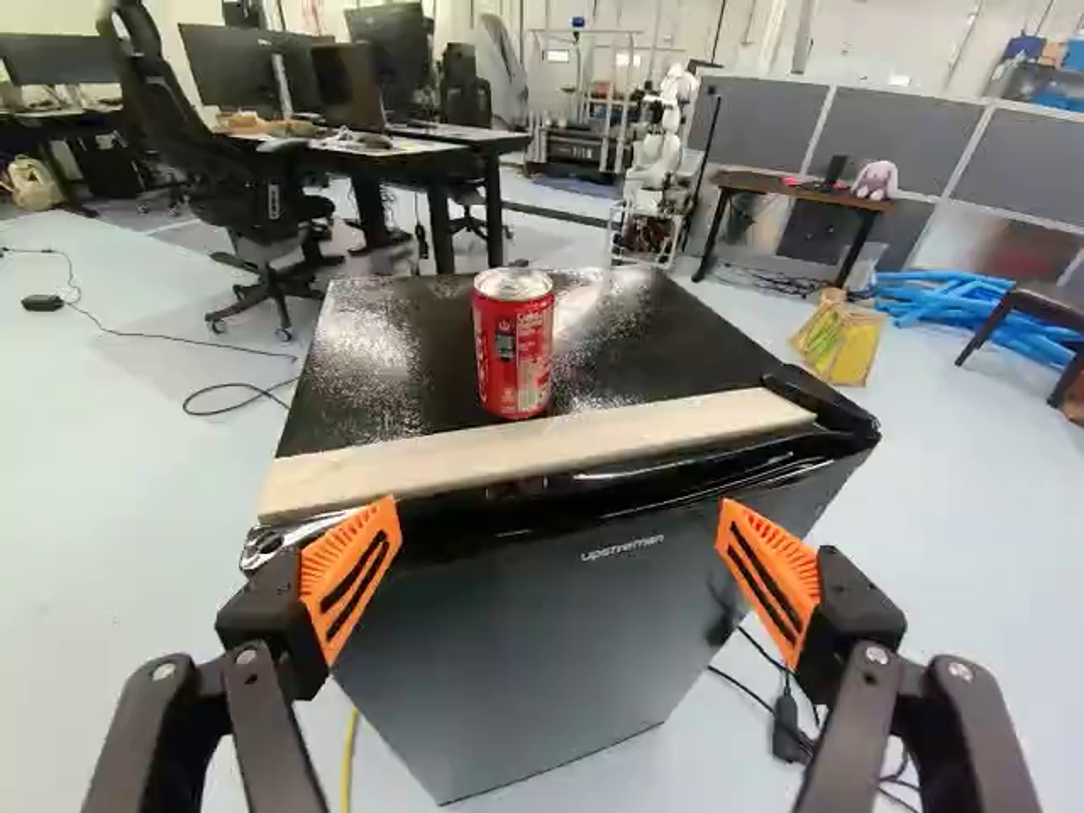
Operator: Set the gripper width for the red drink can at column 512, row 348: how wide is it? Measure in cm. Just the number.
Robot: 5.7
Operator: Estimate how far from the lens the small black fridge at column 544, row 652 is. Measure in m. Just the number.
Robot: 0.406
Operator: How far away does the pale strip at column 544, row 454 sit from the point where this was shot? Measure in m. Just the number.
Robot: 0.301
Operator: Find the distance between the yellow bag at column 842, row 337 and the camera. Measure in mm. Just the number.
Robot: 1868
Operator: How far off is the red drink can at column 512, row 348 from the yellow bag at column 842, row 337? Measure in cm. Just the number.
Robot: 210.1
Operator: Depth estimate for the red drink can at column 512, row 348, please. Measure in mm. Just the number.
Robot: 295
